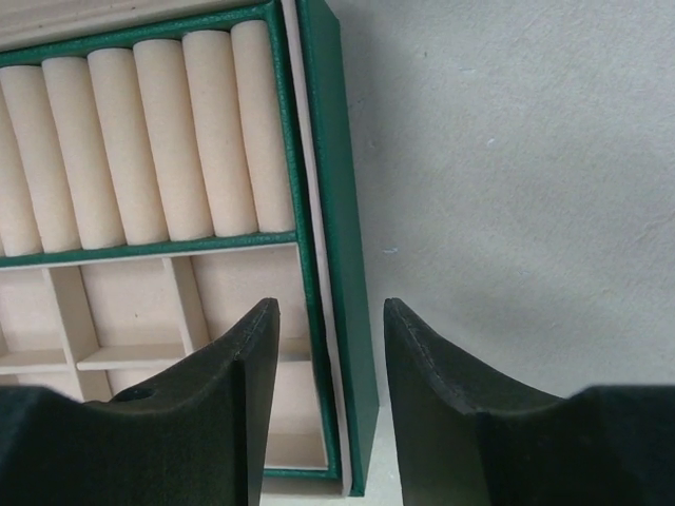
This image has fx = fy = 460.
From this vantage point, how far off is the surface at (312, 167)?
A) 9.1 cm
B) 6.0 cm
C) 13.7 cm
C
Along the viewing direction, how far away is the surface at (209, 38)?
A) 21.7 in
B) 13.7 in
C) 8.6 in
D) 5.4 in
D
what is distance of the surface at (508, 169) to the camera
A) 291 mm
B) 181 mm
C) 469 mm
B
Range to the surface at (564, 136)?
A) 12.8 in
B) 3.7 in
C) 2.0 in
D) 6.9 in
D
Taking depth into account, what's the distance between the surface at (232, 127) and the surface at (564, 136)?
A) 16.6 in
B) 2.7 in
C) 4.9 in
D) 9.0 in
C
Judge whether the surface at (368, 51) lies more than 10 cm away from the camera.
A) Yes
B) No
A
